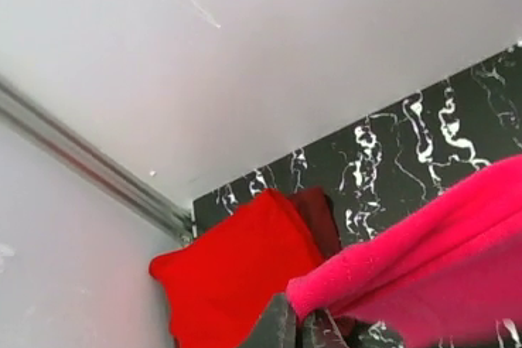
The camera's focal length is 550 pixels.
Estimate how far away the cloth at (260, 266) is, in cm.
67.6
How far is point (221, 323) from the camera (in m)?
0.624
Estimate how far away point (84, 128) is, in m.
0.649
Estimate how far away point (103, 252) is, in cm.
64.9
